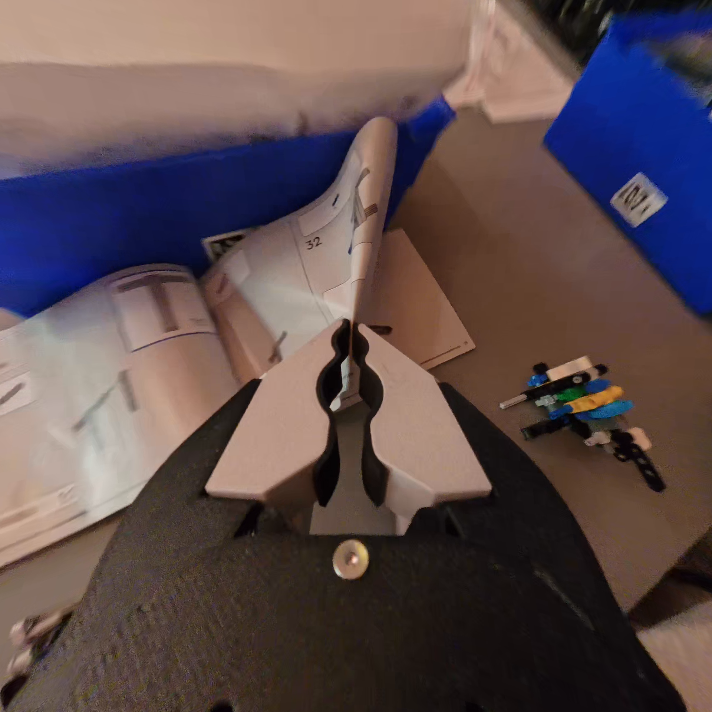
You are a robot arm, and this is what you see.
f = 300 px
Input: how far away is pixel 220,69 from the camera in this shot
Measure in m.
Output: Approximately 0.103 meters.
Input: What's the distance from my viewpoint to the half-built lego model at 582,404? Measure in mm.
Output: It's about 194 millimeters away.
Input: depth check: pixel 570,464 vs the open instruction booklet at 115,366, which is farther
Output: That's pixel 570,464.
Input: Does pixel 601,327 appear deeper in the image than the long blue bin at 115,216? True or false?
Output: True
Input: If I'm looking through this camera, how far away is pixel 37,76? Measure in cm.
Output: It's roughly 9.0 centimeters from the lens.
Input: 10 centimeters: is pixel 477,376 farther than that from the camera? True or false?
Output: True
